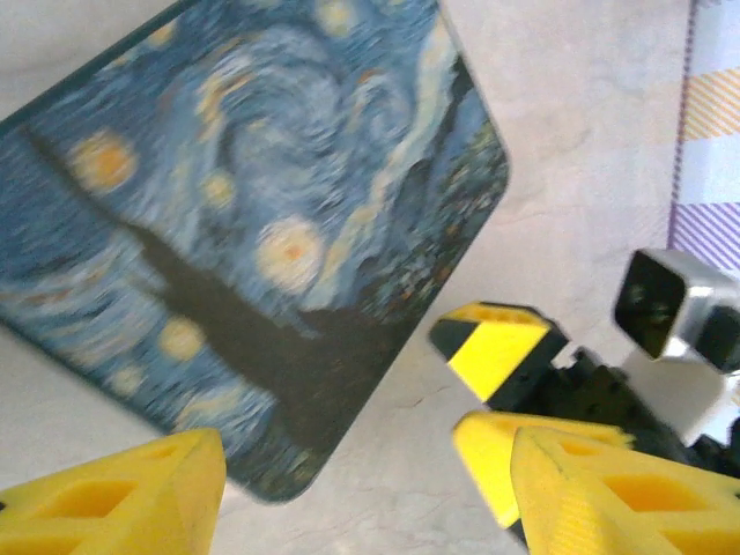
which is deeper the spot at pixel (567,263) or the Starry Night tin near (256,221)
the spot at pixel (567,263)

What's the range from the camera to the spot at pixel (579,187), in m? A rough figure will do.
0.41m

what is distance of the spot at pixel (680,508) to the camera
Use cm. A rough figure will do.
6cm

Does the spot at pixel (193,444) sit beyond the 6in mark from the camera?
no

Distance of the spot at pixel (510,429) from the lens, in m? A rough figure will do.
0.17m

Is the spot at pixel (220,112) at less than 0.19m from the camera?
yes

